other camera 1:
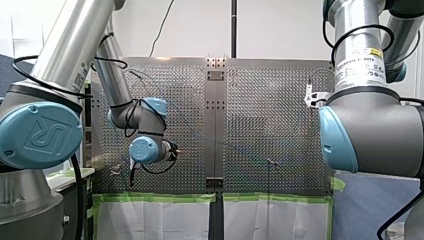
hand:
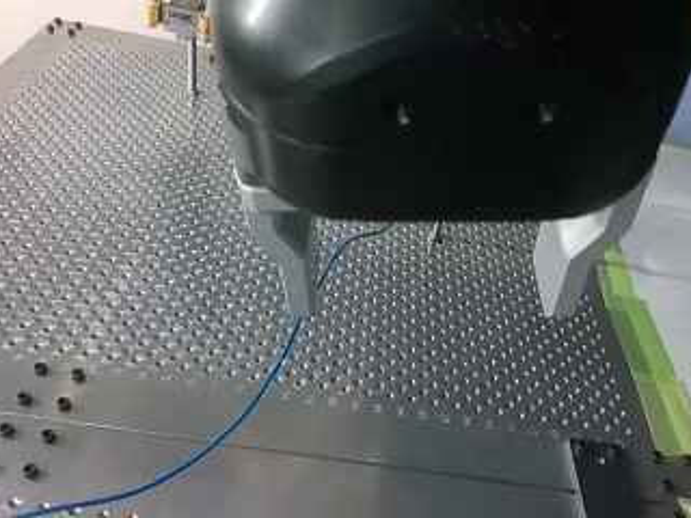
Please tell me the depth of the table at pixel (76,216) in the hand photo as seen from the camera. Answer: 69.8 centimetres
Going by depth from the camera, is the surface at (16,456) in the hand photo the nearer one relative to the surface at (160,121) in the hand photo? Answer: Yes
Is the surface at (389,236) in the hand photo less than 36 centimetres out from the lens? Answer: No
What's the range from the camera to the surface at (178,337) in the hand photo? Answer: 59.0 centimetres
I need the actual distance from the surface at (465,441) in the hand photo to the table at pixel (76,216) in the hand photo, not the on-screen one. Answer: 45.3 centimetres
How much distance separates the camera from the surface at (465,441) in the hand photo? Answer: 55.0 centimetres
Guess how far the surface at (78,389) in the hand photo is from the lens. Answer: 53.4 centimetres
